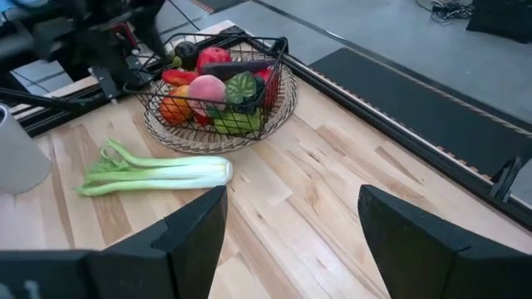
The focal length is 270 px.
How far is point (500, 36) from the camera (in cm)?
227.7
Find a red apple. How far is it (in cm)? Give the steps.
Position in the image: (214, 56)
Endpoints: (196, 64), (228, 50)
Size in the image = √((228 - 196)² + (64 - 50)²) = 35 px
Real size ≈ 7.9 cm
Depth = focal length × real size / size in the image = 270 × 7.9 / 35 = 60.9 cm
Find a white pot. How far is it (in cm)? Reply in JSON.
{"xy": [15, 158], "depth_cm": 50.2}
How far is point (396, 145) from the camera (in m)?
0.53
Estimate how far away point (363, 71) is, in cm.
219.9
